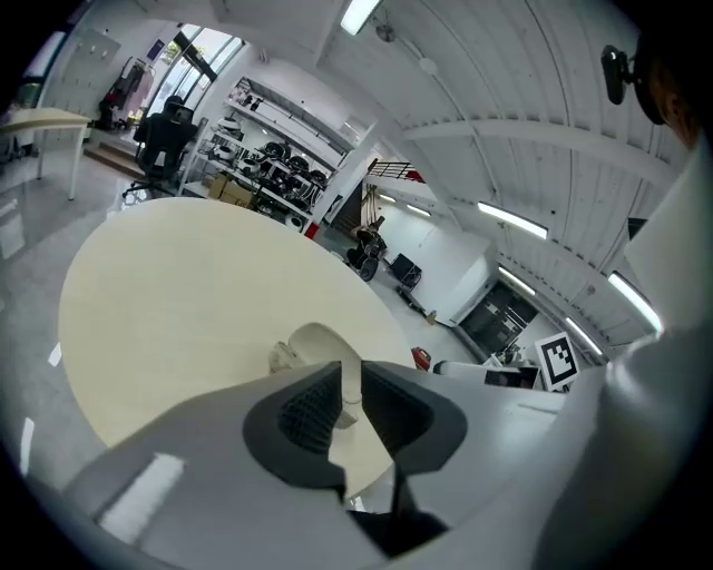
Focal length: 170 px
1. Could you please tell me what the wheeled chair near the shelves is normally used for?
It is normally used for sitting on, for example while working at a desk.
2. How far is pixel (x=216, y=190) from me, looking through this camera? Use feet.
5.7
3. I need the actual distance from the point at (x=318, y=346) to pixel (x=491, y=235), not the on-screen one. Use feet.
16.3
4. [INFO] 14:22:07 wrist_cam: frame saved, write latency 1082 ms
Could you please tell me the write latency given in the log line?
It is 1082 ms.
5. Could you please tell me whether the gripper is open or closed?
The gripper appears mostly closed, with its jaws around a pale object.
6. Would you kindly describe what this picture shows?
A fisheye view from a gripper shows its dark jaws around a pale, spoon-like object above a cream-coloured round table, in a workshop-like room with shelves, a chair and ceiling lights.
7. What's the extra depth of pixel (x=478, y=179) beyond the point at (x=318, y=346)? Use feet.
6.4
